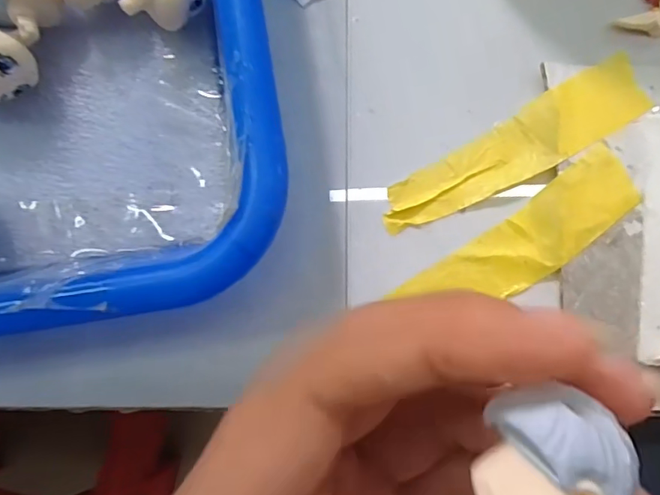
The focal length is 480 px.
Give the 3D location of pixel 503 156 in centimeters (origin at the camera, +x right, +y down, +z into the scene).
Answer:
(5.2, -2.7, 13.7)

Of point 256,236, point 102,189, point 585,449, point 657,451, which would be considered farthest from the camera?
point 657,451

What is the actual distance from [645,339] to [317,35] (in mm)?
130

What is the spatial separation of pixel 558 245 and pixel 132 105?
0.425ft

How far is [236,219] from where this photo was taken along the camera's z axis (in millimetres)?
117

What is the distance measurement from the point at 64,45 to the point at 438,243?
12.8 cm

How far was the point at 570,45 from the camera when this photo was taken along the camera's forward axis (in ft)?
0.452

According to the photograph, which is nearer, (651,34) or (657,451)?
(651,34)

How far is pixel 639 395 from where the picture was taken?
7.4 centimetres

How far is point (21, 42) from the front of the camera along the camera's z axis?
14.1 centimetres

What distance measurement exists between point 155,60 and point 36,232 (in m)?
0.060

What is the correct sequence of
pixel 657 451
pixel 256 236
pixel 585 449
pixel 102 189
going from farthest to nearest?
pixel 657 451 > pixel 102 189 > pixel 256 236 > pixel 585 449

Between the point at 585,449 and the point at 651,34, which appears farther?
the point at 651,34

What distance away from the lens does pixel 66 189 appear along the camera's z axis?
14.4 cm

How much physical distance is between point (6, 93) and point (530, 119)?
149mm

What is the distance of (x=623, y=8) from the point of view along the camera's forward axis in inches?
5.37

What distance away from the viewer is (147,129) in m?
0.144

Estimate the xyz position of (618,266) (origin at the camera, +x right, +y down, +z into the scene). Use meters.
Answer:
(0.080, 0.005, 0.125)

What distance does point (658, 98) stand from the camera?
0.129 metres

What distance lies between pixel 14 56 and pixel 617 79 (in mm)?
171

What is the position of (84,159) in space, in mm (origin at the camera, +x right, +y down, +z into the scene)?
(-71, -26, 147)

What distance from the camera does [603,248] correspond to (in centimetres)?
12.6

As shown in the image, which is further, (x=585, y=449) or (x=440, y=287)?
(x=440, y=287)
